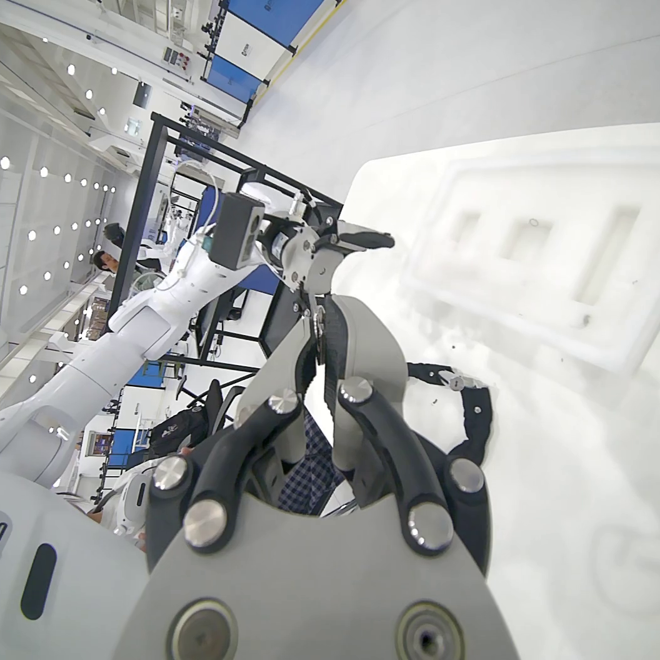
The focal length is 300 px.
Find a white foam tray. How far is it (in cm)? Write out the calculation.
Position in the image: (575, 250)
Edges: (519, 331), (596, 148)
Span in the image = sqrt((596 - 519)^2 + (331 - 148)^2) = 199 px
Actual span ≈ 21.5 cm
Depth = focal length * actual span / span in the image = 300 * 21.5 / 199 = 32.4 cm
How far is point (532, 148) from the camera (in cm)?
36.7
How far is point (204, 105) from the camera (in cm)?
462.7
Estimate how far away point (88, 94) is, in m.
4.951
